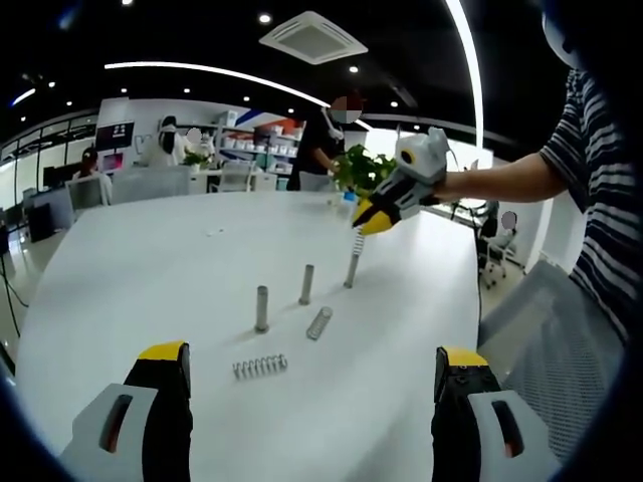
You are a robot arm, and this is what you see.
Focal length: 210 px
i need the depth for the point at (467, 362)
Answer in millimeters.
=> 73 millimeters
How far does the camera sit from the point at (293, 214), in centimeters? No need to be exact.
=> 79 centimeters
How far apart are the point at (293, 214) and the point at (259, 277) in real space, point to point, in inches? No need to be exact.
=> 19 inches
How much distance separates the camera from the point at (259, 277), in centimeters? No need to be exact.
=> 34 centimeters
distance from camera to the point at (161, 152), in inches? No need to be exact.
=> 64 inches
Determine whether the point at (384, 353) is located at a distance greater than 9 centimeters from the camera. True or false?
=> True
